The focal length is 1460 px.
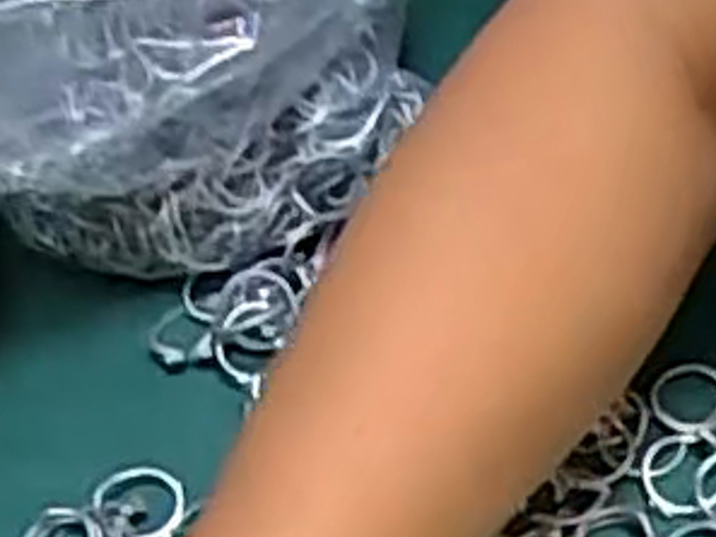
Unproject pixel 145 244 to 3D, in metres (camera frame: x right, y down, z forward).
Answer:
(-0.058, -0.006, 0.422)

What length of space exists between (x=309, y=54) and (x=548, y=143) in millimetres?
148

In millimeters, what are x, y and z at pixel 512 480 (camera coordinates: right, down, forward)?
(30, 42, 286)

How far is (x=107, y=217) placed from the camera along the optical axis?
1.381ft

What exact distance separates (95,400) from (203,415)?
0.096ft

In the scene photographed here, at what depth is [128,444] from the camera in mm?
391

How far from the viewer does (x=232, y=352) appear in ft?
1.326

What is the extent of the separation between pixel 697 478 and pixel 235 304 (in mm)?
134

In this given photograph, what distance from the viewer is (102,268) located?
0.433 metres

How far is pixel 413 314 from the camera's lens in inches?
10.47

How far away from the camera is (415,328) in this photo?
0.265 m

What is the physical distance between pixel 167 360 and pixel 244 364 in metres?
0.021

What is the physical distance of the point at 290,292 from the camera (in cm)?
40.2

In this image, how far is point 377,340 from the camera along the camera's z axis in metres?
0.266

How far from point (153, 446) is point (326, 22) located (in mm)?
126

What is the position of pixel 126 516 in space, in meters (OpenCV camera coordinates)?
(-0.057, 0.062, 0.375)

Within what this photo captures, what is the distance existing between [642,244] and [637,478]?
3.03 inches

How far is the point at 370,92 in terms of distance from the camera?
1.399 feet
